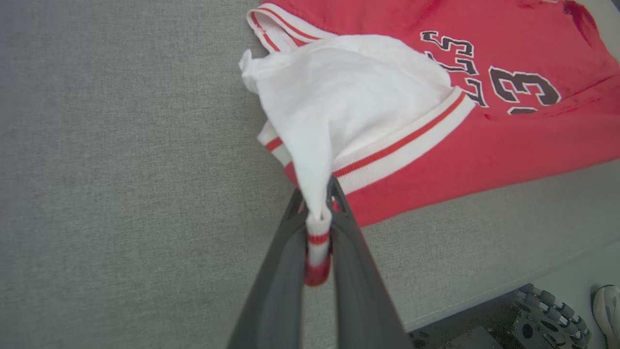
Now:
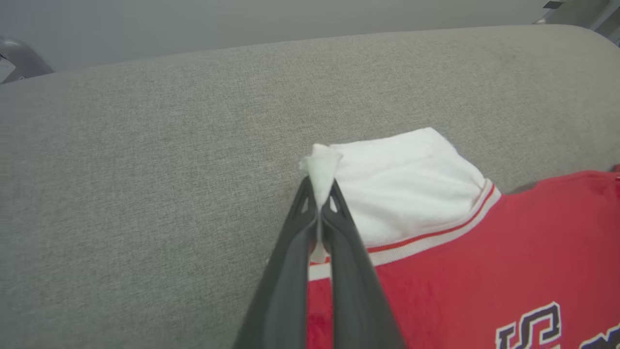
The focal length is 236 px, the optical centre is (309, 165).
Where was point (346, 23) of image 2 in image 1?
out of view
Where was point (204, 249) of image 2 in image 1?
out of view
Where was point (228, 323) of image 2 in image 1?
[238, 15]
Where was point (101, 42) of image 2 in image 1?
out of view
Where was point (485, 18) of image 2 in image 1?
out of view
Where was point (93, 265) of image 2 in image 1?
out of view
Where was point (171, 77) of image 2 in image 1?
out of view
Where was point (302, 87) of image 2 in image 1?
out of view
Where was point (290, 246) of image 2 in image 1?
on the gripper
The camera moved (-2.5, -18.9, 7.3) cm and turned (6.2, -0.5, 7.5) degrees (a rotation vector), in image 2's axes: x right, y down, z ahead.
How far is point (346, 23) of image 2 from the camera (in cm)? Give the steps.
Same point in image 1: out of view, so can't triangulate
Depth by eye ≈ 47.9 cm
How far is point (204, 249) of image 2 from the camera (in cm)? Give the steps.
Same point in image 1: out of view, so can't triangulate
Depth by eye ≈ 15.0 cm
